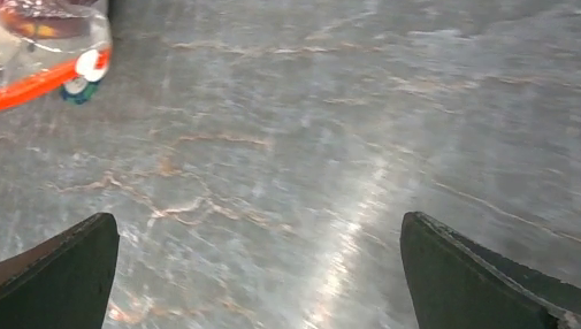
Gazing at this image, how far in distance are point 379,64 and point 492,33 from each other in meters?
0.05

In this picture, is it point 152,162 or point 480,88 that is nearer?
point 480,88

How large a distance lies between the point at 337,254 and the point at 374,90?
7.7 centimetres

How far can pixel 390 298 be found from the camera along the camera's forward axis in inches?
8.44

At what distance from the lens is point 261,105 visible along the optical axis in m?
0.26

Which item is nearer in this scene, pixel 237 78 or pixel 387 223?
pixel 387 223

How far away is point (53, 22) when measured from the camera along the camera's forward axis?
271 mm

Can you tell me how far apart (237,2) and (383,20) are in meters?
0.09

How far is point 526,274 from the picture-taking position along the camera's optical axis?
3.88 inches

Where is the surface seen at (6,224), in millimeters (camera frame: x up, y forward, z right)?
(-44, 347, -206)

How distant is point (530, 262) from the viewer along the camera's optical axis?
192 millimetres

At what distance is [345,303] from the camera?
223 mm

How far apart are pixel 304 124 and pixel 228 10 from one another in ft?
0.27

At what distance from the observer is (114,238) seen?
14.6 cm

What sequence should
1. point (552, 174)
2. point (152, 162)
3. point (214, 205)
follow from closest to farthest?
point (552, 174), point (214, 205), point (152, 162)

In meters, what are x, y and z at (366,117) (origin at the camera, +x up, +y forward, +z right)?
(0.021, 0.230, 0.034)

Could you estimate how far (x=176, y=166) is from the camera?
279mm

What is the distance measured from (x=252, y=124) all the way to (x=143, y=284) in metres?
0.11

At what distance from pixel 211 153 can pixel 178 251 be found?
5.7 centimetres

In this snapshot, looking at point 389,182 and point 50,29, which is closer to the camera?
point 389,182

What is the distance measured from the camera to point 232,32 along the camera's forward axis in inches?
10.70

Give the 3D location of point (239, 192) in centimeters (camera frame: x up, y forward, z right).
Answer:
(-1.5, 25.7, -2.7)

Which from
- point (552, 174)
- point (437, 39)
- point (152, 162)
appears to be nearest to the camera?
point (552, 174)
